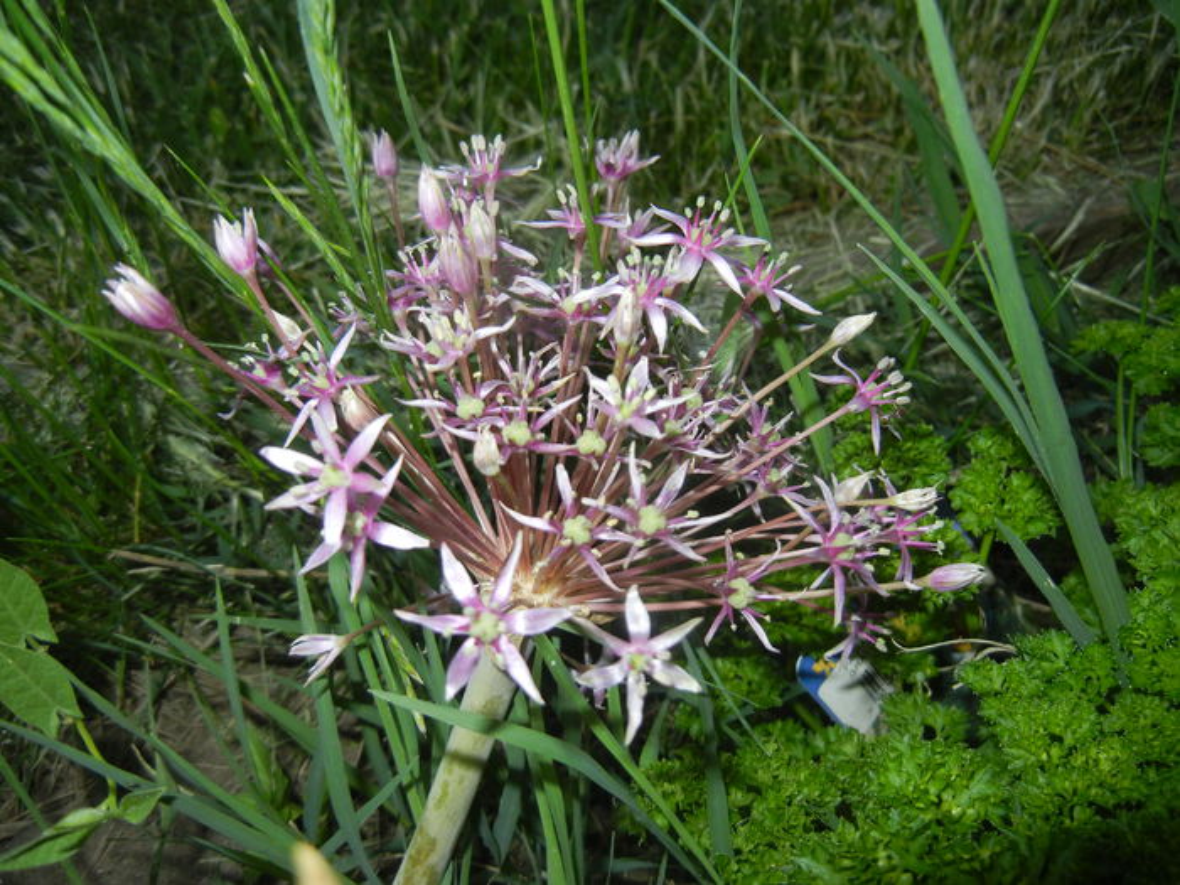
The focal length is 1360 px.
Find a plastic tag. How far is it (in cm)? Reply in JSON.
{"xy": [845, 690], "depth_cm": 29.6}
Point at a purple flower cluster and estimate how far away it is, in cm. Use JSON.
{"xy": [573, 430], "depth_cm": 24.9}
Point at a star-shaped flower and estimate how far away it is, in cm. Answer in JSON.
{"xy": [488, 624], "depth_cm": 21.9}
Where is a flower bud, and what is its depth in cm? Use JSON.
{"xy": [140, 300], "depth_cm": 23.4}
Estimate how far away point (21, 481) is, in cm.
33.0
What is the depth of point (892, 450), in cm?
30.2
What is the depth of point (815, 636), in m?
0.286
